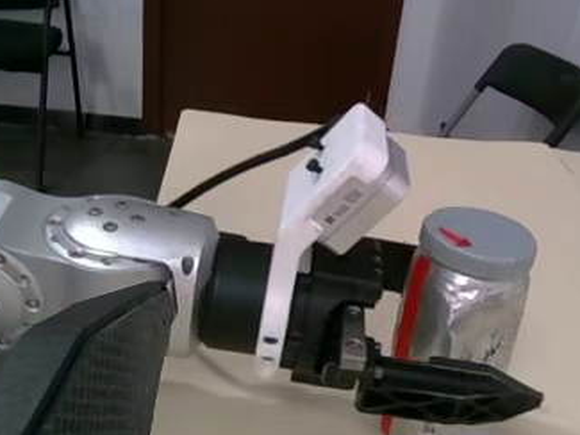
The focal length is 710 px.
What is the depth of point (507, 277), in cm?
28.6
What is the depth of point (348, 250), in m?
0.301
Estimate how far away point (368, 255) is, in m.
0.306
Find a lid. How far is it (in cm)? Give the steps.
Location: (479, 243)
Opposite edges: (423, 224), (534, 261)
Apparent span = sqrt((534 - 423)**2 + (261 - 224)**2) = 117 px
True span ~ 4.8 cm
Distance from the camera = focal length * true span / apparent span = 710 * 4.8 / 117 = 29.1 cm
